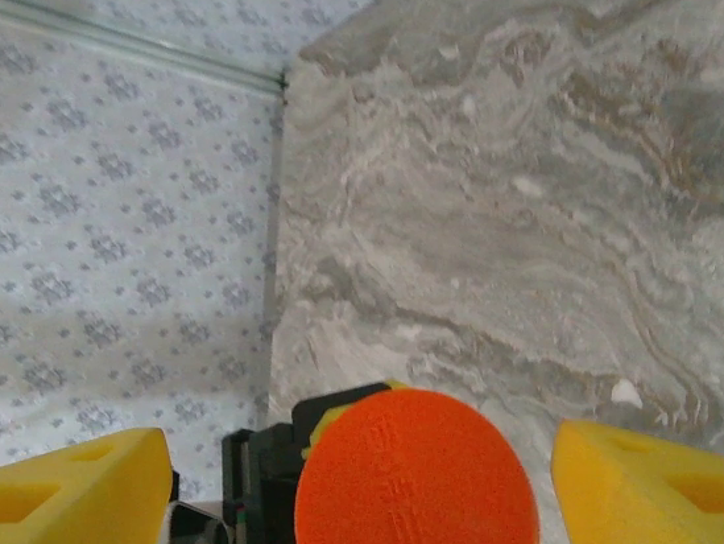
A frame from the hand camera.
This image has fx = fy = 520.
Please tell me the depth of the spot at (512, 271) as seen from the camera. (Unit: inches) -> 17.6
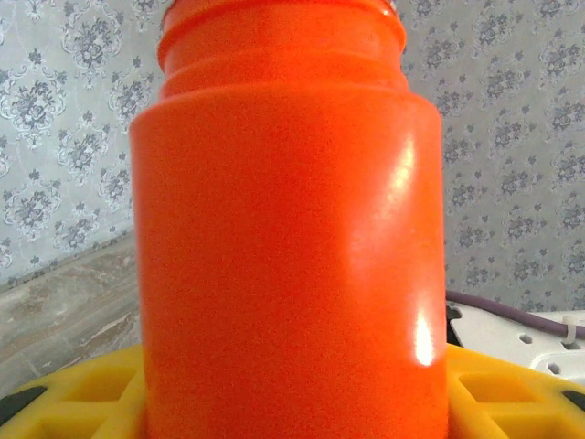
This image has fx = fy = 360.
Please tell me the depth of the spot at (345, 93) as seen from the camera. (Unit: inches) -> 2.0
